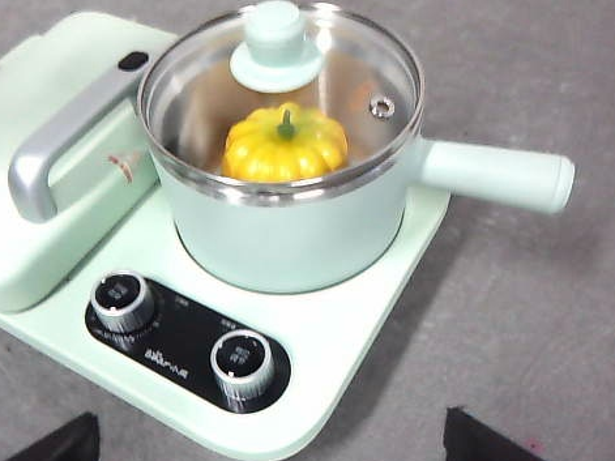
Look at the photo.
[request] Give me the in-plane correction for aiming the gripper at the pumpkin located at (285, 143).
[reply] Right by 0.9 centimetres, up by 2.6 centimetres
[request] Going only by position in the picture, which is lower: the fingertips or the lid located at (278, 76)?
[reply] The fingertips
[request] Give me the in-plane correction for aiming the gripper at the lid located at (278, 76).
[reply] Right by 0.5 centimetres, up by 6.5 centimetres
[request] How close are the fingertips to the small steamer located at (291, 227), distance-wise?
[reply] 19.2 centimetres
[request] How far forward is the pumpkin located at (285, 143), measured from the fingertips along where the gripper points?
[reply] 25.9 centimetres
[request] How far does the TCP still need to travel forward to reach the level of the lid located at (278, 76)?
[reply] 21.7 centimetres
